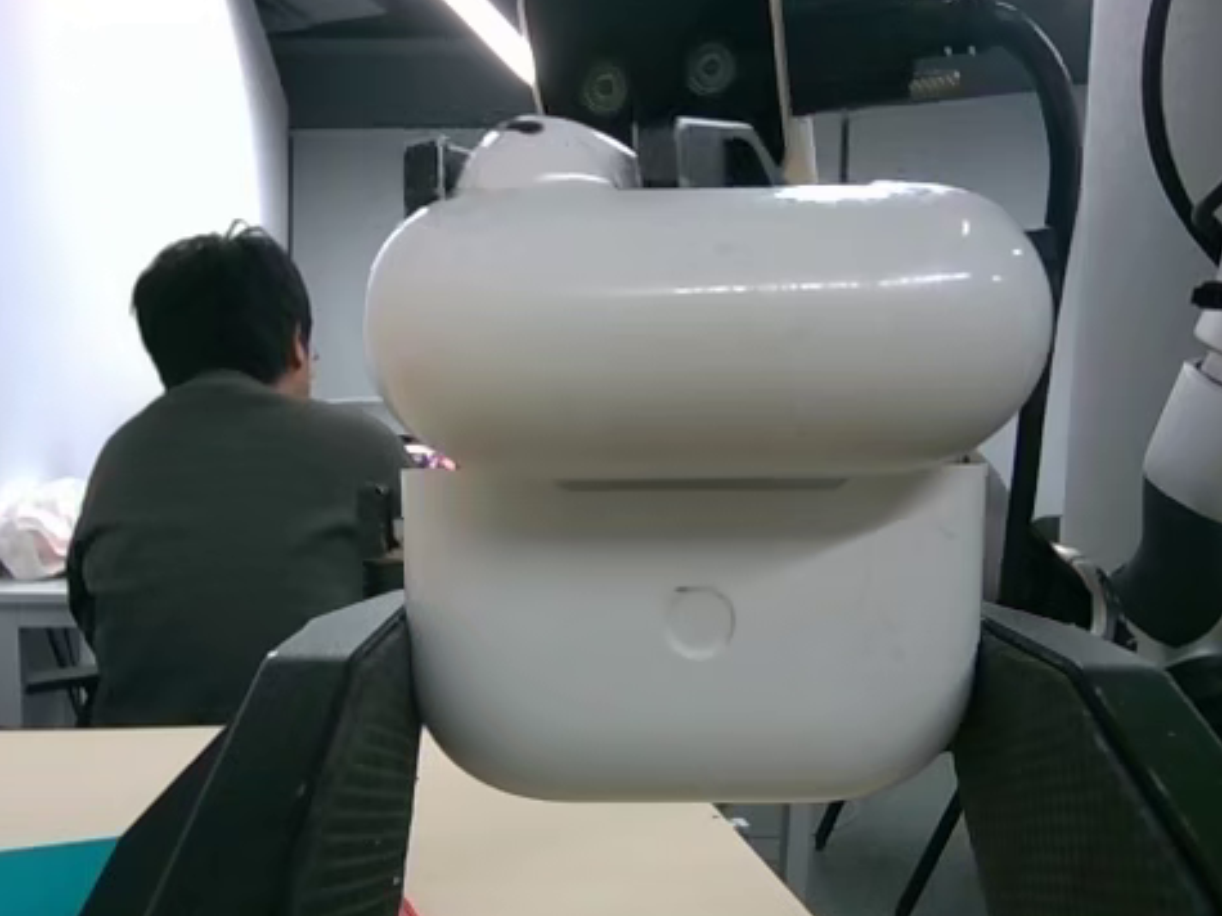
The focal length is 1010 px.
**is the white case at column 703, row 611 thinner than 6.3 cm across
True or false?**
True.

